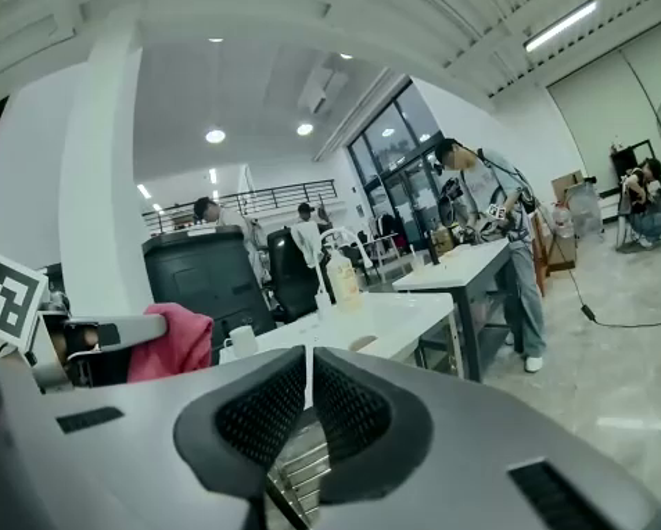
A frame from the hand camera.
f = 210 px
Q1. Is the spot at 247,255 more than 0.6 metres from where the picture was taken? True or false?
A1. true

